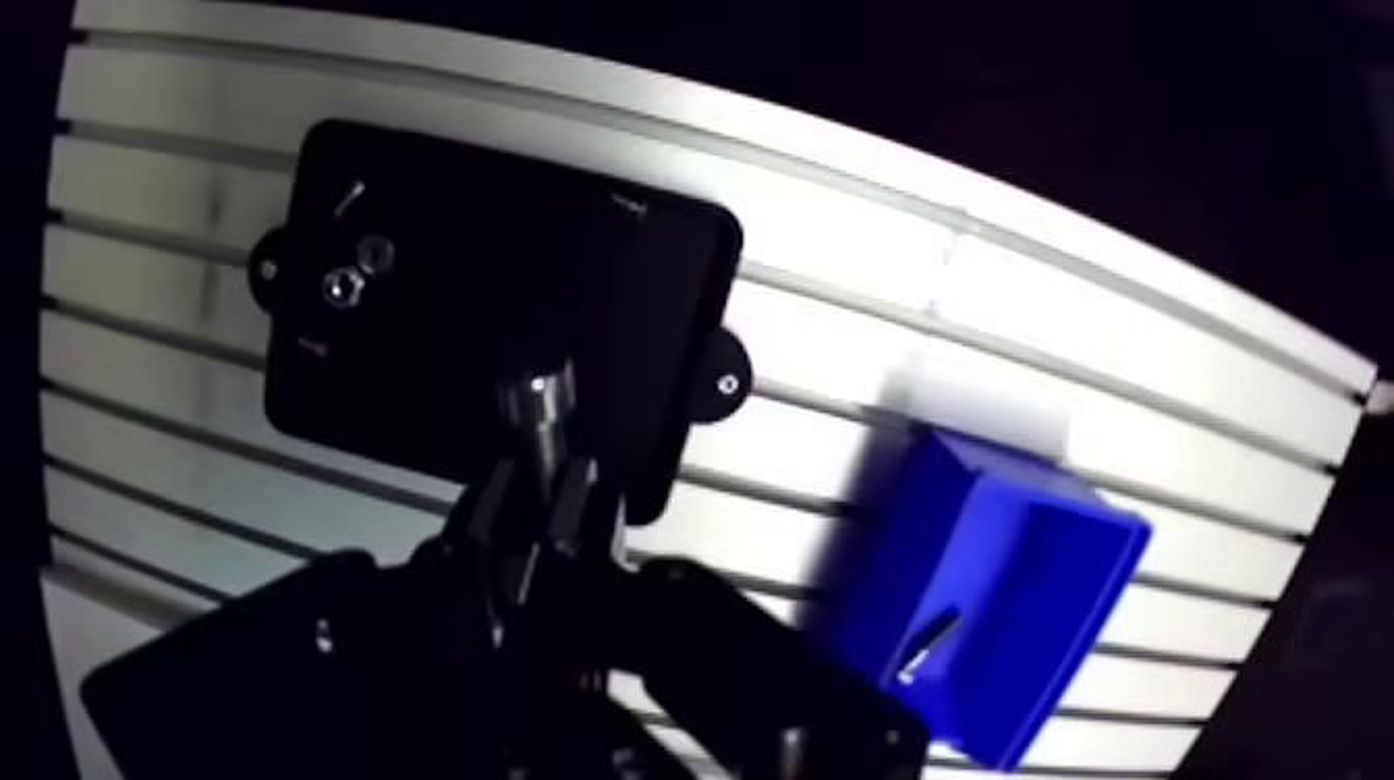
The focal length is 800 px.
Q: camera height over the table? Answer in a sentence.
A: The camera is at 35.0 centimeters.
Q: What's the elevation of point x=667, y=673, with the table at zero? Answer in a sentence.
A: It's 24.3 centimeters up.
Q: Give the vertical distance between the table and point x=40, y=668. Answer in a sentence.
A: It's 1.7 centimeters up.
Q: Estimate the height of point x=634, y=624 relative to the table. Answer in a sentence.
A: Its height is 23.8 centimeters.
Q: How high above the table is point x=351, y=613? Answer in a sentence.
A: It's 25.2 centimeters up.
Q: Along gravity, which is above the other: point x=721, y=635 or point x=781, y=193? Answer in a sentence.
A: Point x=721, y=635 is higher.
